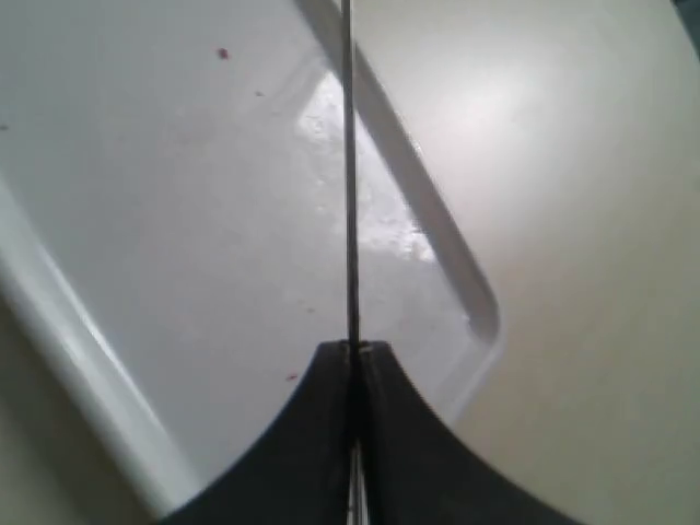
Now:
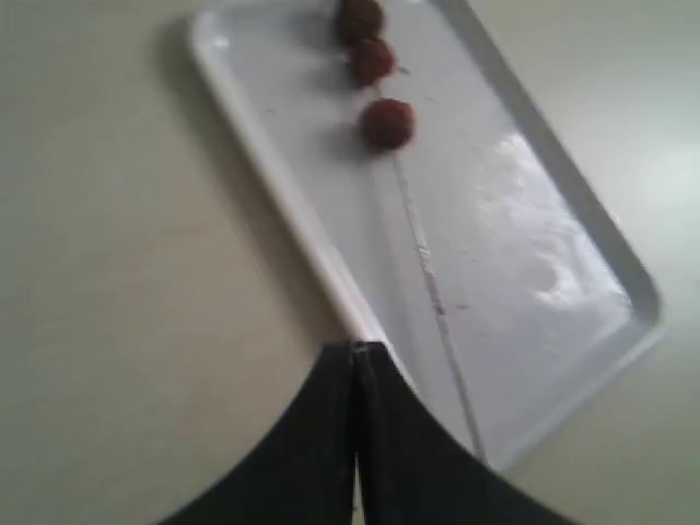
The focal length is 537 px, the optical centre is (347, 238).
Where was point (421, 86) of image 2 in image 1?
[231, 66]
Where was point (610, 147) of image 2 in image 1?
[450, 135]
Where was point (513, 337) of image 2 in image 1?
hidden
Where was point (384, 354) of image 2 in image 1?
on the gripper
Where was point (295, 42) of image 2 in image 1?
out of view
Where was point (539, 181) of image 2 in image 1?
[382, 186]
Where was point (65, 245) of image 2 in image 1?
out of view
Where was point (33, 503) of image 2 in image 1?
out of view
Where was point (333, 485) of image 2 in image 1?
on the gripper
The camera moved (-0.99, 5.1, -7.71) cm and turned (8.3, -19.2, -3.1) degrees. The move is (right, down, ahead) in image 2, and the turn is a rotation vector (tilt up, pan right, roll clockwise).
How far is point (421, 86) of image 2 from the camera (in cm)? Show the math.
In image 1: (231, 66)
Lens distortion: small
With the camera's turn undone = (231, 66) rotated by (-8.3, 19.2, 3.1) degrees = (421, 150)
Disparity in y = 150 - 86 = 64 px
Pixels from centre = 150 - 238 = -88 px
Depth = (focal length * move down - pixels from centre * move ahead) / disparity = (537 * 5.1 - (-88) * (-7.71)) / 64 = (2738.7 - 678.48) / 64 = 2060.22 / 64 = 32.2 cm
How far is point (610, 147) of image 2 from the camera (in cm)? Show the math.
In image 1: (450, 135)
Lens distortion: small
With the camera's turn undone = (450, 135) rotated by (-8.3, 19.2, 3.1) degrees = (658, 218)
Disparity in y = 218 - 147 = 71 px
Pixels from centre = 218 - 238 = -20 px
Depth = (focal length * move down - pixels from centre * move ahead) / disparity = (537 * 5.1 - (-20) * (-7.71)) / 71 = (2738.7 - 154.2) / 71 = 2584.5 / 71 = 36.4 cm
